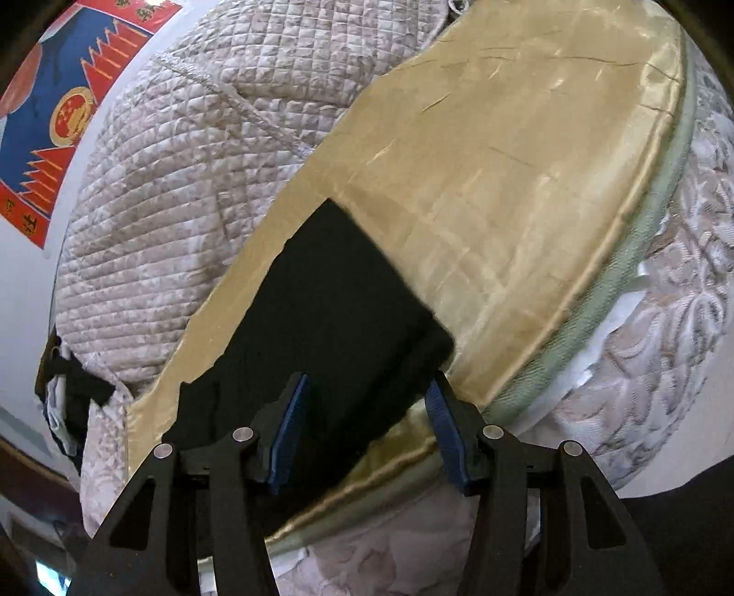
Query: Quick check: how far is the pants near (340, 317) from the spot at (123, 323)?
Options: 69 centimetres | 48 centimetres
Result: 69 centimetres
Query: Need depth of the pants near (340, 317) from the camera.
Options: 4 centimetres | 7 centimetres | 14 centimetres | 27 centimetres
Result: 14 centimetres
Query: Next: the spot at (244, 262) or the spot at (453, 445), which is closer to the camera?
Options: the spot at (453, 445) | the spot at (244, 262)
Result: the spot at (453, 445)
